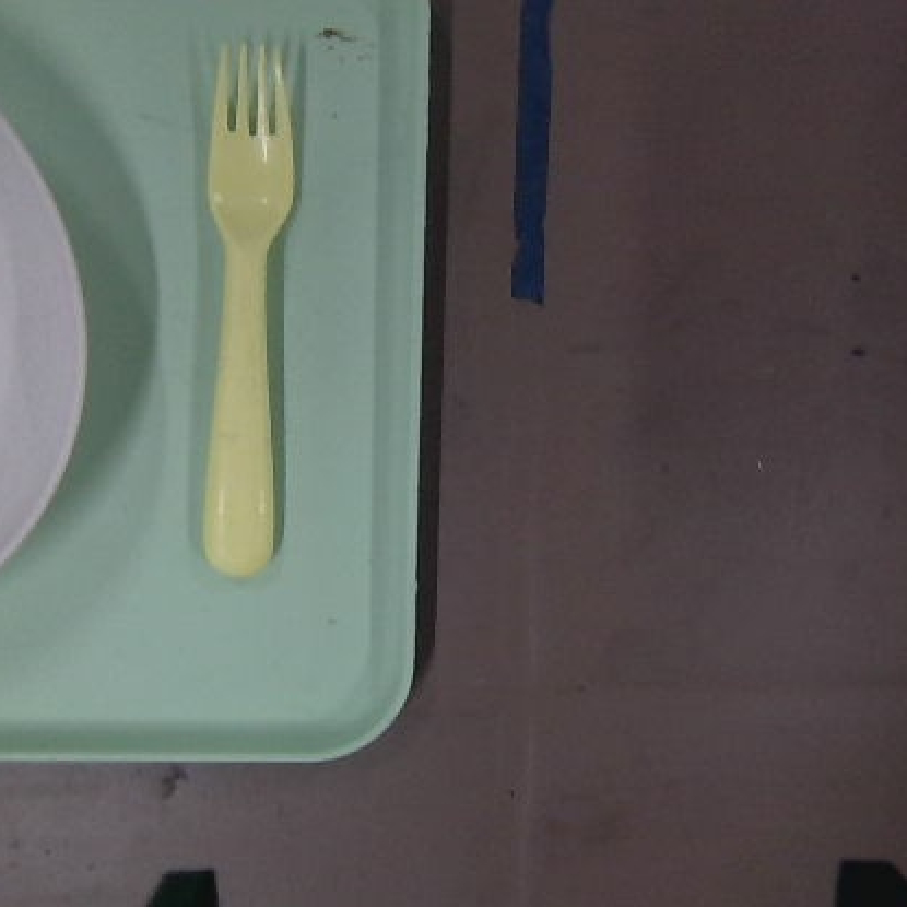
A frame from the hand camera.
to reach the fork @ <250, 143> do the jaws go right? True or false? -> false
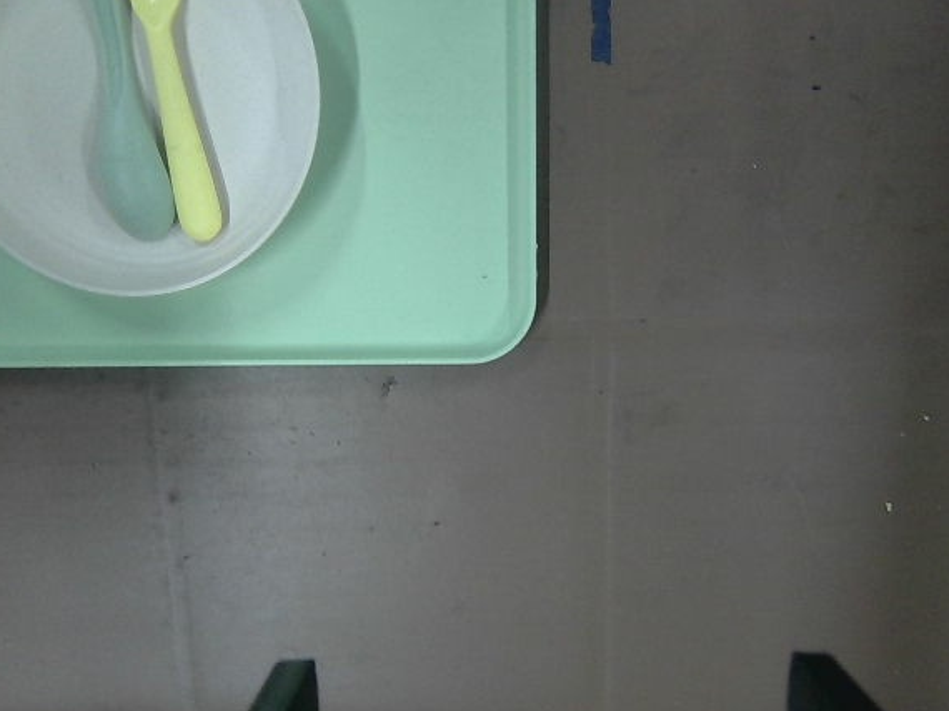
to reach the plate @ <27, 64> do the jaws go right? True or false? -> false
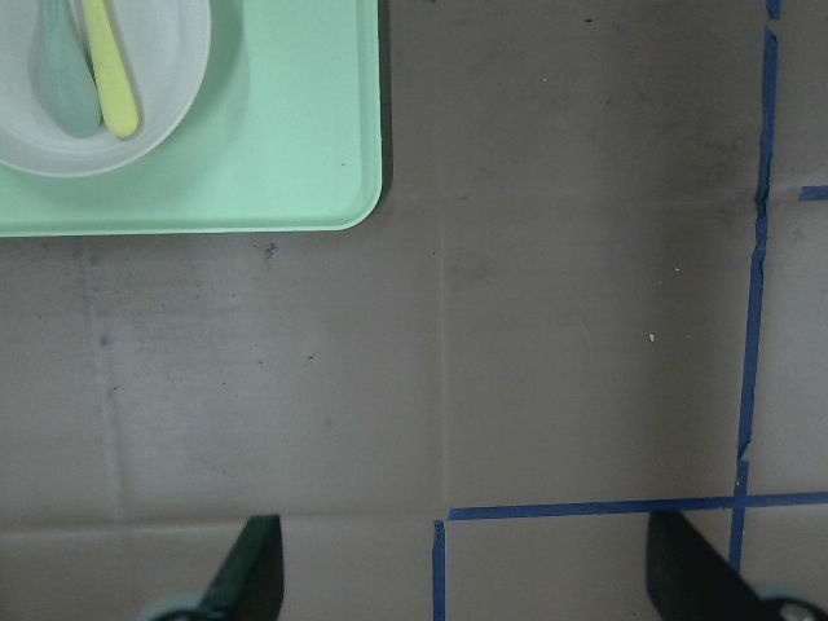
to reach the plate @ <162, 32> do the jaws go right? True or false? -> false
